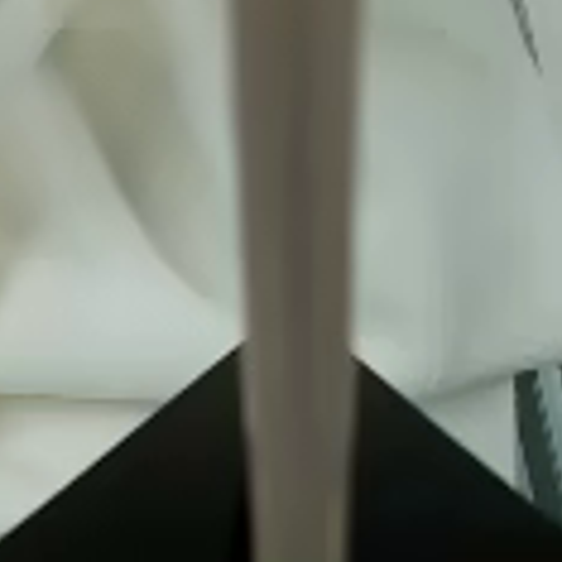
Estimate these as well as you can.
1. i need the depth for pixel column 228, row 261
It's 28.5 cm away.
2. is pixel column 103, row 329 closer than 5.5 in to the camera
no
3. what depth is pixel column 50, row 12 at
Depth: 27.8 cm.
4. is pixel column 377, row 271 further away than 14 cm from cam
yes
